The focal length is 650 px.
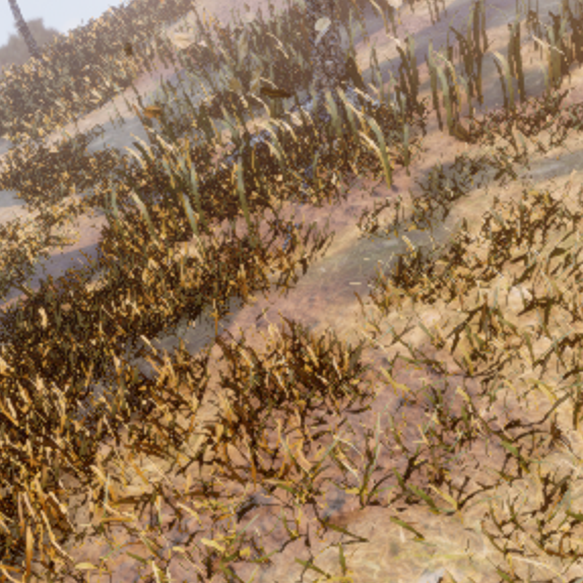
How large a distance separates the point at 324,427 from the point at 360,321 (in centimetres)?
164

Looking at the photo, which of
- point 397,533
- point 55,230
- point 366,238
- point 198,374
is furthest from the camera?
point 55,230

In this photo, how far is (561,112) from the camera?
32.9 ft

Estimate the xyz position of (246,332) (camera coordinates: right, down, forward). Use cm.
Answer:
(-50, 48, 711)

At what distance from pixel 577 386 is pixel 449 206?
4259 mm

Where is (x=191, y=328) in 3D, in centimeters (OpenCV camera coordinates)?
(-118, 46, 760)

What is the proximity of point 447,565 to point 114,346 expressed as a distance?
4.85 metres

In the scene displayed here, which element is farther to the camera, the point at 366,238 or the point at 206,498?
the point at 366,238

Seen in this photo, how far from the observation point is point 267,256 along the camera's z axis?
8.79m

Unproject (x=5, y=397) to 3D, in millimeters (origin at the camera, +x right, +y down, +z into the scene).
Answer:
(-3023, 1115, 6578)

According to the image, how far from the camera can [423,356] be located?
18.1 feet

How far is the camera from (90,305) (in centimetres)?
839

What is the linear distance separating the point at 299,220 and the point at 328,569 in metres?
6.34

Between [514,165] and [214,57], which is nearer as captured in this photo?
[514,165]

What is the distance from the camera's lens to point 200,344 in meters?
7.16

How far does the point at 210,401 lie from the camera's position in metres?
5.67

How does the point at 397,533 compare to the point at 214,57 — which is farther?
the point at 214,57

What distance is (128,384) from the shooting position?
6389mm

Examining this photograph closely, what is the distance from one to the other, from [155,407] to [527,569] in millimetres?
3674

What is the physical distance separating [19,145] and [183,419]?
74.5 feet

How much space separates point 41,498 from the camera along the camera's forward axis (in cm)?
492

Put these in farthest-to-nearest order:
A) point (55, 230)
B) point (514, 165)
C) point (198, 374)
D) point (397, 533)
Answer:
point (55, 230)
point (514, 165)
point (198, 374)
point (397, 533)

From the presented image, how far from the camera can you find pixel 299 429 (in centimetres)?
511
